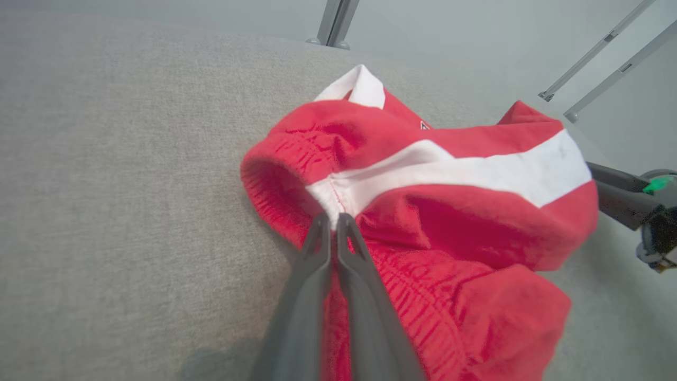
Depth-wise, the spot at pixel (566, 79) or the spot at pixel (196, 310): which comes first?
spot at pixel (196, 310)
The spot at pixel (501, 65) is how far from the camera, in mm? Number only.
837
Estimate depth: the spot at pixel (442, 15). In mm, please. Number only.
610
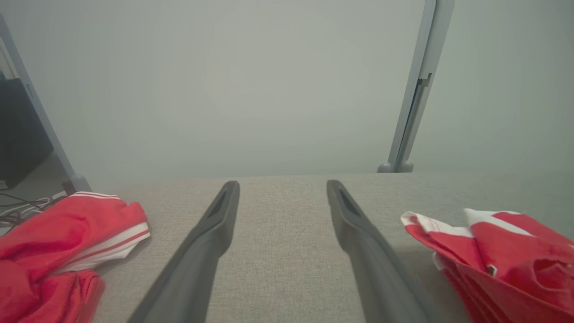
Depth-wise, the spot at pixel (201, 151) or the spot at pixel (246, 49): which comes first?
spot at pixel (246, 49)
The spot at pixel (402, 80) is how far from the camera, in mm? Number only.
581
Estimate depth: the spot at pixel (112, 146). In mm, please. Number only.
619
